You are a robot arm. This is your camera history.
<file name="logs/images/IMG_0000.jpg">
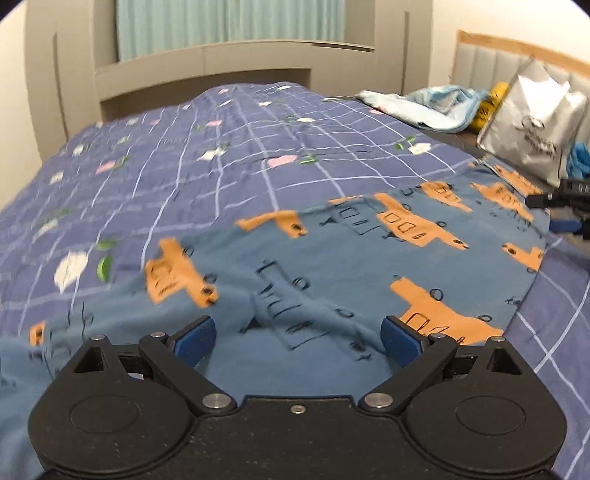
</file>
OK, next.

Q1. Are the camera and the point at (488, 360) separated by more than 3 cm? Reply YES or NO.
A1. YES

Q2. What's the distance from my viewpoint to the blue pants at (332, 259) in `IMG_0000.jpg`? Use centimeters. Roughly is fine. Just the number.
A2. 20

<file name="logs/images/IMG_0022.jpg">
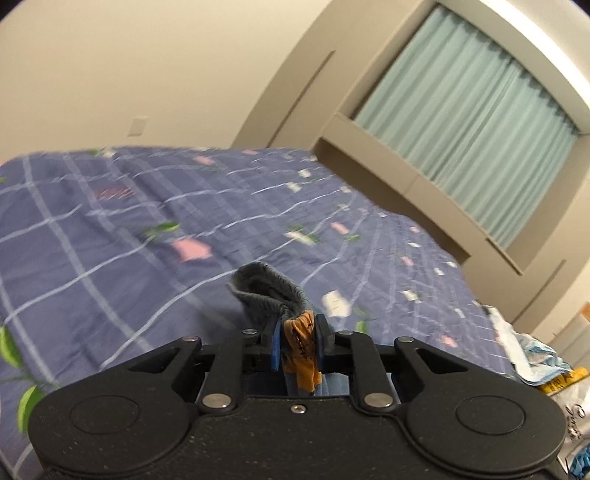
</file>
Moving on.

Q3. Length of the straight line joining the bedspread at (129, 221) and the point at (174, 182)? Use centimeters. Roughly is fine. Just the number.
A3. 13

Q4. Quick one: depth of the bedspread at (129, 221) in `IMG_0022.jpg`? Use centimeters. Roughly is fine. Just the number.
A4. 25

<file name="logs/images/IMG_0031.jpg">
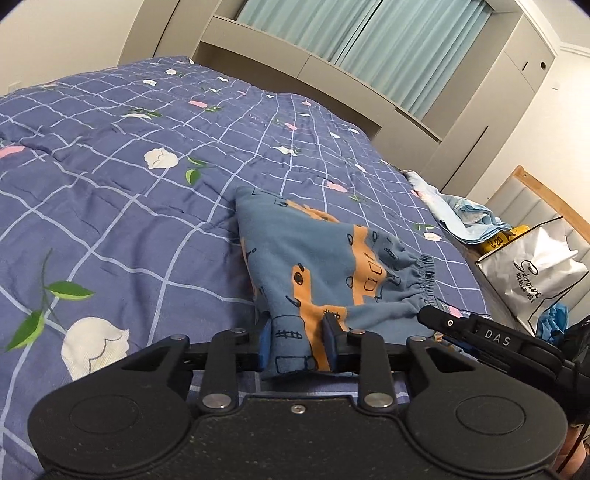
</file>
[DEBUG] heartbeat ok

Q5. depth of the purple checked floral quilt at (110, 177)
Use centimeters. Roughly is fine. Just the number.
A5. 22

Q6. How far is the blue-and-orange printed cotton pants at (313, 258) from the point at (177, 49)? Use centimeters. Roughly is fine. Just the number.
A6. 192

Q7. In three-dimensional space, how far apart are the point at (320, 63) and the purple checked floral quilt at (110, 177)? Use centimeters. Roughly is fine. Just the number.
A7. 174

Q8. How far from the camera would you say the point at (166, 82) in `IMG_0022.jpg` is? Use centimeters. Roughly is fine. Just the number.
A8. 104

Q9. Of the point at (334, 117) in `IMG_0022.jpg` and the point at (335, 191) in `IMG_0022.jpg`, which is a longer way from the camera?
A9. point at (334, 117) in `IMG_0022.jpg`

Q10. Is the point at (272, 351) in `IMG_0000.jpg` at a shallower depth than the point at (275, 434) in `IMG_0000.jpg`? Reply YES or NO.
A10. NO

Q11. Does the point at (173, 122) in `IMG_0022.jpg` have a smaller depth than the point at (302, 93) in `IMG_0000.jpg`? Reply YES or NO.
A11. NO

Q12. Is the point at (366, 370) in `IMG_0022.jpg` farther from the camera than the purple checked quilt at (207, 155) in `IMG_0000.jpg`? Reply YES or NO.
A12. NO

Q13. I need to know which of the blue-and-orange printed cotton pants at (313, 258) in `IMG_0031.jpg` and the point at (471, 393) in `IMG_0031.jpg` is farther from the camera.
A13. blue-and-orange printed cotton pants at (313, 258) in `IMG_0031.jpg`

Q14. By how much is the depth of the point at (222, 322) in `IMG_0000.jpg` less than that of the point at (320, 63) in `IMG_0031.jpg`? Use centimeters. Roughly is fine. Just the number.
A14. 131

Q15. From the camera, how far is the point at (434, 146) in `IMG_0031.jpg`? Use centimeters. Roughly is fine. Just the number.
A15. 184

